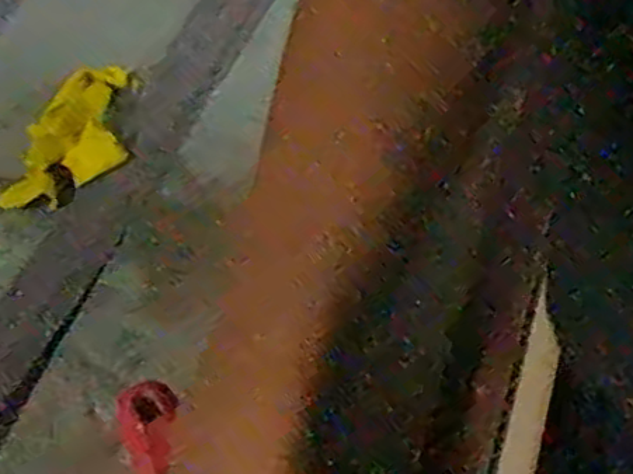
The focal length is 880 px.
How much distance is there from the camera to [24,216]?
18.12 inches

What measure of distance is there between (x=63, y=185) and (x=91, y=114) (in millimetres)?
45

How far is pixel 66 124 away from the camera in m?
0.48

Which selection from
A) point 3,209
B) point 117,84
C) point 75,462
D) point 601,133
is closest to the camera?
point 601,133

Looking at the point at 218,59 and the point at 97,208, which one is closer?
the point at 97,208

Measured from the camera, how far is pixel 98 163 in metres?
0.48

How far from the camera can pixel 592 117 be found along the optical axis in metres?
0.30

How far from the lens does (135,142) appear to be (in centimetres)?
48.5

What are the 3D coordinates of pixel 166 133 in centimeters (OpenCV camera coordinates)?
(-8.3, -5.7, 49.0)

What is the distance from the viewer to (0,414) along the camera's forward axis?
15.49 inches

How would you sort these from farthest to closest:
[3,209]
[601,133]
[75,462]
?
[3,209]
[75,462]
[601,133]

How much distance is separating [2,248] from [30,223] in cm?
1.9

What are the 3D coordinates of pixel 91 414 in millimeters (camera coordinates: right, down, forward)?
(-99, 78, 390)

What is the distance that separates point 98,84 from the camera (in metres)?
0.50

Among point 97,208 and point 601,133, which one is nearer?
point 601,133

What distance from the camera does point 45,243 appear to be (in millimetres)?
455

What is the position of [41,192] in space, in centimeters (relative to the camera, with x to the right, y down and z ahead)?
(-14.5, -2.3, 46.6)

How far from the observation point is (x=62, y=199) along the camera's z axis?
0.47 meters

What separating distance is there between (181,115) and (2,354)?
0.543 feet

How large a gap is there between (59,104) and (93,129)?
22 mm

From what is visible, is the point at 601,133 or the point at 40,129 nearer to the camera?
the point at 601,133

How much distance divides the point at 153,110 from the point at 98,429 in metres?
0.19
